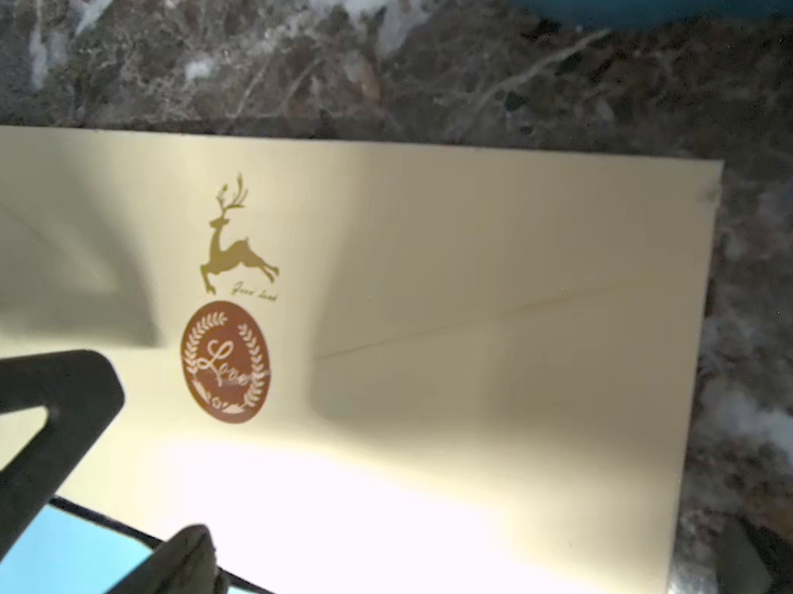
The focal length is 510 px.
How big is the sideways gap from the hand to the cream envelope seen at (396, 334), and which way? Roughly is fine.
left: 17mm
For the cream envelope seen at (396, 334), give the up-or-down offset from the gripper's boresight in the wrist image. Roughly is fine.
up: 19mm
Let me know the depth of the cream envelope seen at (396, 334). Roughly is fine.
119mm
